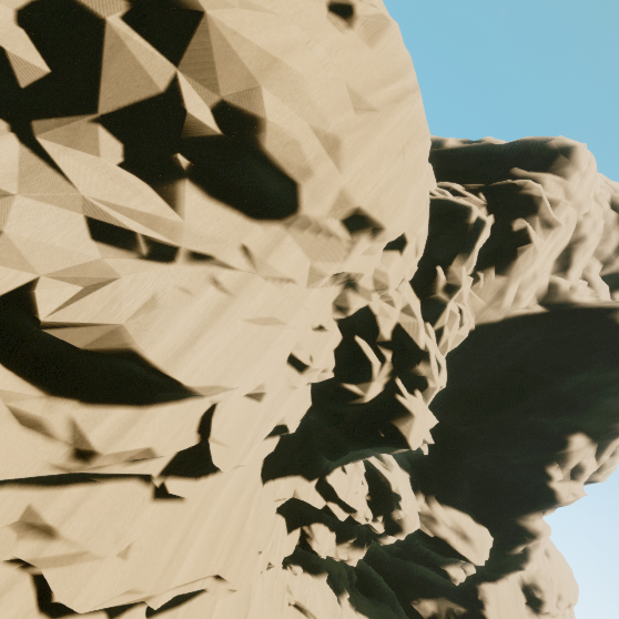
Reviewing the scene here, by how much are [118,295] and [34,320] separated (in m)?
1.08

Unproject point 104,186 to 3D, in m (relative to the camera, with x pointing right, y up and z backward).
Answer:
(-2.82, 1.70, -4.78)

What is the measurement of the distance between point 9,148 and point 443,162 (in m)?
24.6

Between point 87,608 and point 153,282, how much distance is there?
6783 millimetres

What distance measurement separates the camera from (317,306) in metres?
10.6

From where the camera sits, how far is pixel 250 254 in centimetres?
638

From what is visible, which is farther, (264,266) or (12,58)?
(264,266)

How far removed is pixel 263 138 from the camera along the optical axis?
526cm

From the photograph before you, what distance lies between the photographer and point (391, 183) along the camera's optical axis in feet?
24.0

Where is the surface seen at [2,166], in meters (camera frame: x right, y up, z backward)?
(-3.81, 1.78, -4.28)

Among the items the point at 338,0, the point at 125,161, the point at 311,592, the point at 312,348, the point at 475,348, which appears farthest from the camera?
the point at 475,348

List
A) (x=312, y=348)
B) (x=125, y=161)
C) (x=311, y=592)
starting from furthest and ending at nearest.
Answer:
(x=311, y=592) > (x=312, y=348) > (x=125, y=161)

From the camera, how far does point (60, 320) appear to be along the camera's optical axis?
476 cm

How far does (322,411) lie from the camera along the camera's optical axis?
13.8 meters

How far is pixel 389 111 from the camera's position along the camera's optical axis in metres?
7.26

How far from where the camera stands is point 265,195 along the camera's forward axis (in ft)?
20.0

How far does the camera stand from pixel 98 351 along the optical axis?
5.39m

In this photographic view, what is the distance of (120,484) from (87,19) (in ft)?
26.2

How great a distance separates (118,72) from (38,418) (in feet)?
16.9

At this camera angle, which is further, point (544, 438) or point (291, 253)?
point (544, 438)

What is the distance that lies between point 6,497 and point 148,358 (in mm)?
3527

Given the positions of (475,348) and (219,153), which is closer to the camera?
(219,153)

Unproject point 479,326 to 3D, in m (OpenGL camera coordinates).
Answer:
(10.89, -1.05, -22.98)
